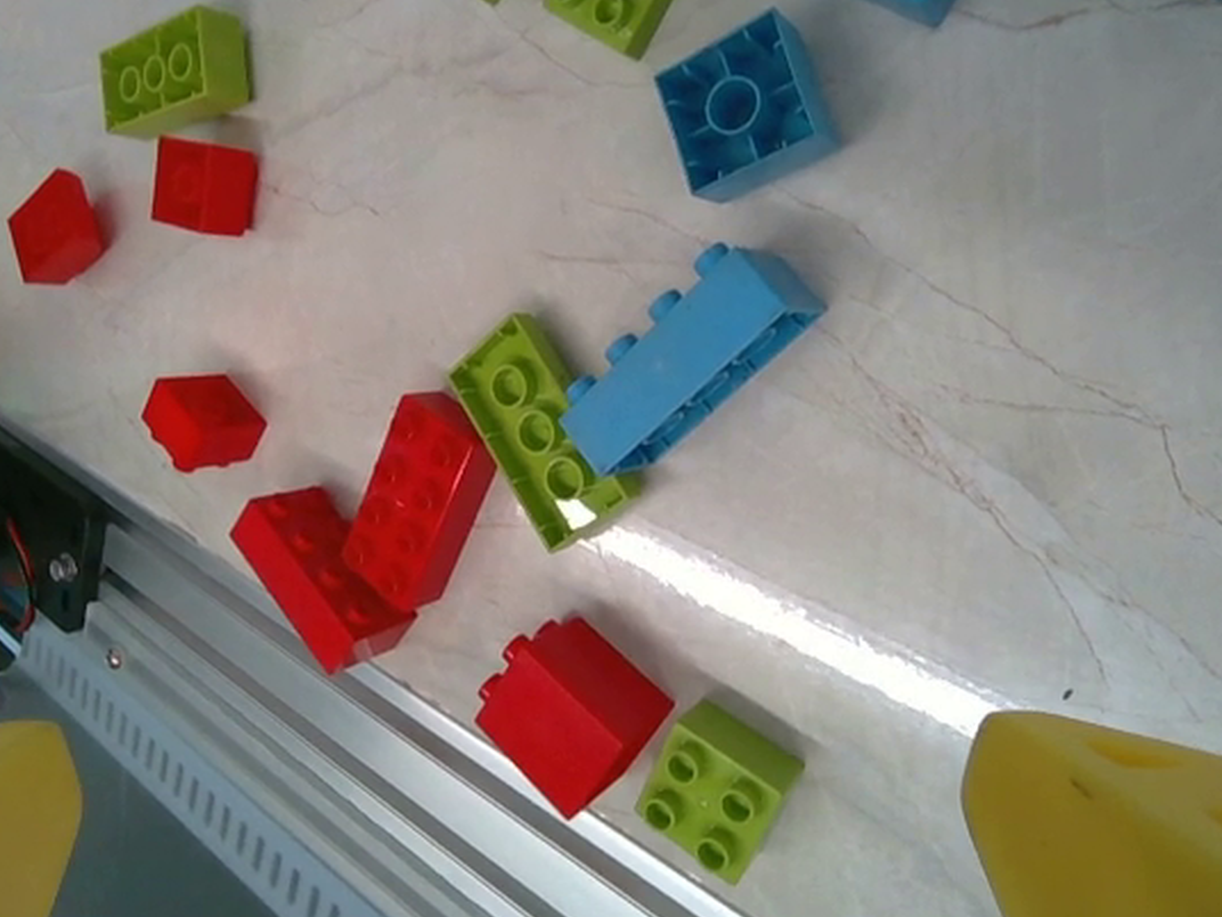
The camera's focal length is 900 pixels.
Does the green brick near [721, 788] come in narrower than 20 millimeters? Reply YES or NO. NO
In the camera's frame, what displacement brings the green brick near [721, 788] to where the red brick near [571, 712] is? Give left/right, up/down and forward/back. Use mm. Count right and down and forward as positive. [-38, -16, 10]
